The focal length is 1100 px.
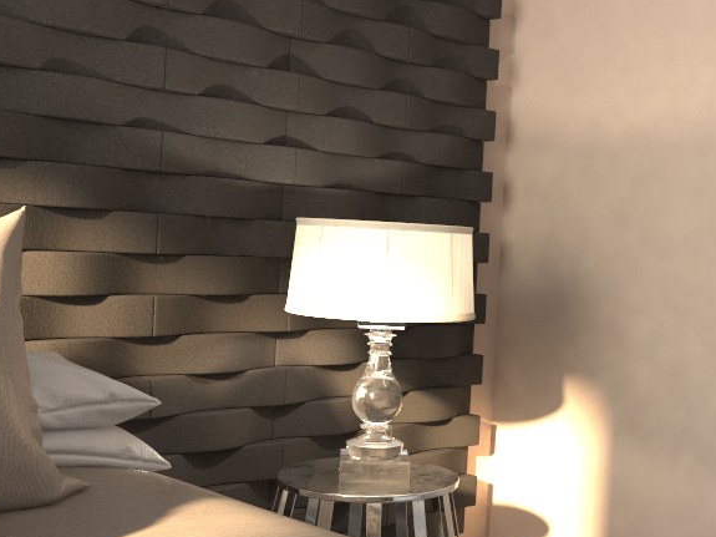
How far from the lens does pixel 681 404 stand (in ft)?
10.4

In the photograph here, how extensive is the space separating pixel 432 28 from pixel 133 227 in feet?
3.82

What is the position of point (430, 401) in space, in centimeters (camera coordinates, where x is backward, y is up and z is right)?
(-343, -41, 22)

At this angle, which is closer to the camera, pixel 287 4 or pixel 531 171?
pixel 287 4

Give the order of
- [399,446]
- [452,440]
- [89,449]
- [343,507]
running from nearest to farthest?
1. [89,449]
2. [399,446]
3. [343,507]
4. [452,440]

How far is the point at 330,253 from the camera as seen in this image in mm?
2573

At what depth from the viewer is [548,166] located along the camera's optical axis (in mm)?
3586

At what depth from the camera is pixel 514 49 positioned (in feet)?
12.2

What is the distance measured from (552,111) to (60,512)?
2.27m

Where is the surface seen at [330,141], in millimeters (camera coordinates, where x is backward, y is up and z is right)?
(-3120, 354, -72)

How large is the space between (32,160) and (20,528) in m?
1.10

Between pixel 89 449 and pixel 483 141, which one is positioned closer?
pixel 89 449

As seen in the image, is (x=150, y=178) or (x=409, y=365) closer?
(x=150, y=178)

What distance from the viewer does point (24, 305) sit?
2.59 m

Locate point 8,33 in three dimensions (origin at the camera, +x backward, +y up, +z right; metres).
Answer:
(-2.51, 0.50, -0.73)

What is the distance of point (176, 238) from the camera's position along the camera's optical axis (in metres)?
2.82

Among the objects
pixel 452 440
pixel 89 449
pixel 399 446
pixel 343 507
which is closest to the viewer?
pixel 89 449

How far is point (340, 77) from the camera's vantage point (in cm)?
312

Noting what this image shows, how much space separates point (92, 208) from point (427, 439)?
1339mm

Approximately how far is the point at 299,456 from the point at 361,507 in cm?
23

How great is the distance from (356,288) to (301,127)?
2.33 feet

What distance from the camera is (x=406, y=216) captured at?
3362mm

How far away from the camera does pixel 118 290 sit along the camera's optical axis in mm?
2745
